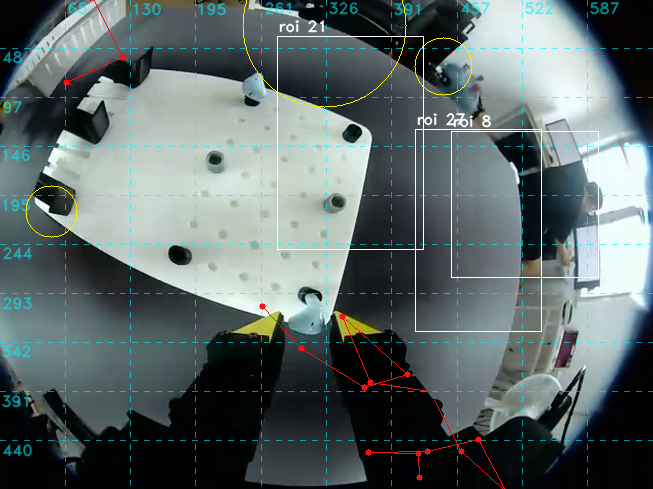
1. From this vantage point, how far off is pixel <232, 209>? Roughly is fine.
12 centimetres
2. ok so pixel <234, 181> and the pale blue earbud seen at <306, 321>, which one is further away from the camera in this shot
pixel <234, 181>
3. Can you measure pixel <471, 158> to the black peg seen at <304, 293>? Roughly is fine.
28 centimetres
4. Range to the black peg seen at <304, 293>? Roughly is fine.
13 centimetres
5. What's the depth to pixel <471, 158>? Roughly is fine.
23 centimetres
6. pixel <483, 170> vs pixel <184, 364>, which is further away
pixel <483, 170>
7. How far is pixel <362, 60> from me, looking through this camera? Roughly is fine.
19 centimetres
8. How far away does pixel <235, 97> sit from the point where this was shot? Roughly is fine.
13 centimetres
